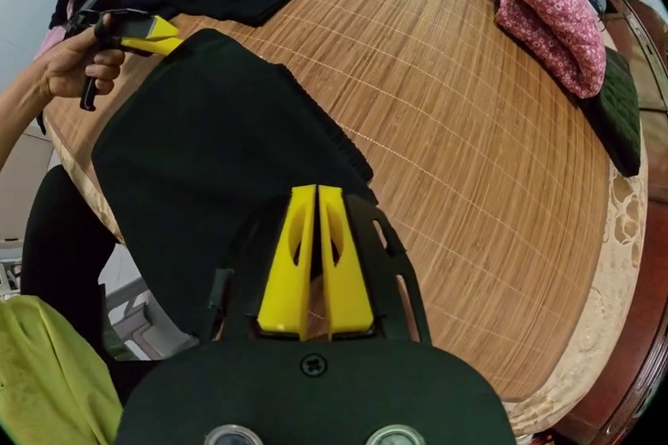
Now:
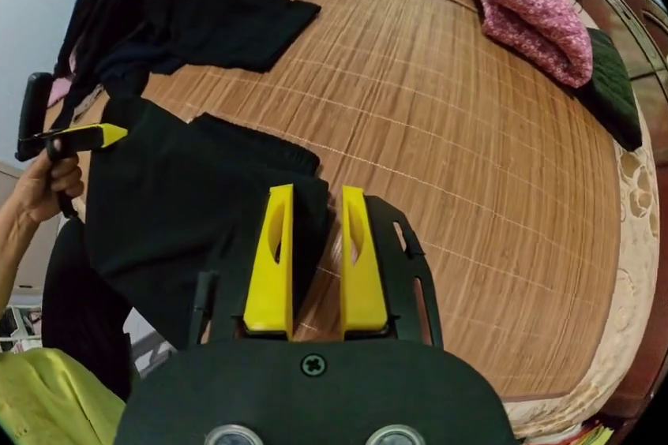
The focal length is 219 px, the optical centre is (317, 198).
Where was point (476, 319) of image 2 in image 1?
[436, 306]
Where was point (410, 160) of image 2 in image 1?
[393, 133]
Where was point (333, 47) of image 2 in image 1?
[333, 9]
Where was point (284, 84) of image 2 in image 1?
[275, 40]
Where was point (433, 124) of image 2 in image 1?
[424, 101]
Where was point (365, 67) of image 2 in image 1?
[362, 33]
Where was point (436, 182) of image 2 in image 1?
[416, 160]
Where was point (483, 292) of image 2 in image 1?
[448, 279]
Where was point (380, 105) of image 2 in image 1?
[371, 73]
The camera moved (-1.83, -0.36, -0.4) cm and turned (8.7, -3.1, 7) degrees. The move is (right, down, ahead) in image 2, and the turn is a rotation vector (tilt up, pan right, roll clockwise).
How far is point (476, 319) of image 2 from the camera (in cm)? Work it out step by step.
Match in image 1: (436, 306)
Lens distortion: too large to triangulate
Estimated depth ≈ 19.3 cm
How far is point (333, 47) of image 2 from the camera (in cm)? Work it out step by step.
Match in image 1: (333, 9)
Lens distortion: too large to triangulate
Estimated depth ≈ 29.7 cm
